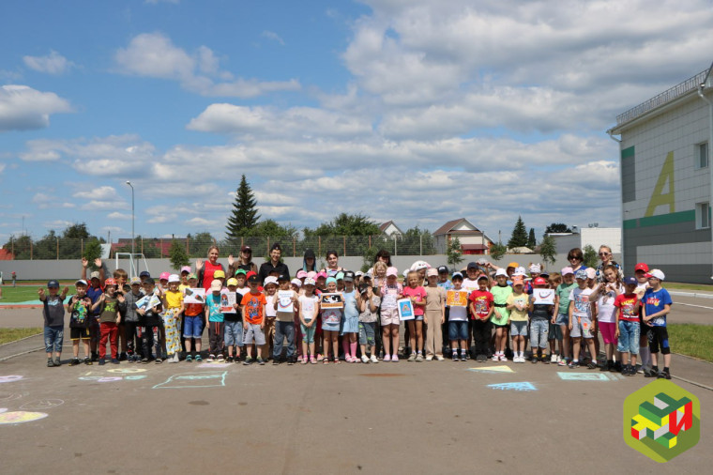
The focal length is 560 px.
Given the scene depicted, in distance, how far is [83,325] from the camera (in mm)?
10289

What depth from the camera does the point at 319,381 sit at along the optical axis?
8.36 meters

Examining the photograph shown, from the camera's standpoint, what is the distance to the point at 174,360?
33.8 feet

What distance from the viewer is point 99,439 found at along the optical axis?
5590mm

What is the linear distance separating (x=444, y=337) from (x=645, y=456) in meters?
5.99

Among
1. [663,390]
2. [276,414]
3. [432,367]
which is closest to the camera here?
[276,414]

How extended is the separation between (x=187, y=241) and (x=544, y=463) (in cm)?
4763

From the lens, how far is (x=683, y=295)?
1059 inches

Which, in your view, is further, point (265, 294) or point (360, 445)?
point (265, 294)

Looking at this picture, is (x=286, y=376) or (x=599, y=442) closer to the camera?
(x=599, y=442)

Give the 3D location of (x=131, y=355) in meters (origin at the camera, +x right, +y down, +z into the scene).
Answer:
(-4.30, 2.25, 10.62)

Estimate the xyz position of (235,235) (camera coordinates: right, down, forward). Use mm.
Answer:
(-17292, -336, 79625)

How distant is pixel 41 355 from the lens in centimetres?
1120

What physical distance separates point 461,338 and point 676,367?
359cm

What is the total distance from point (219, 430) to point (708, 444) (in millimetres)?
4867

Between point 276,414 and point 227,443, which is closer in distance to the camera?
point 227,443

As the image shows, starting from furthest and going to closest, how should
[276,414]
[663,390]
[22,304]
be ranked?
[22,304] > [663,390] > [276,414]

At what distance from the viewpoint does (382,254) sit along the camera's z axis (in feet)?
36.2

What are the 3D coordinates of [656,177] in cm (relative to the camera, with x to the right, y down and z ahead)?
(2075, -412, 3844)

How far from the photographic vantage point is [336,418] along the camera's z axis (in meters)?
6.31

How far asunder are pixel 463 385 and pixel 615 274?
3.45 metres

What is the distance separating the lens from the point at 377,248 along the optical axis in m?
48.8

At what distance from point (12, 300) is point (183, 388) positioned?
946 inches
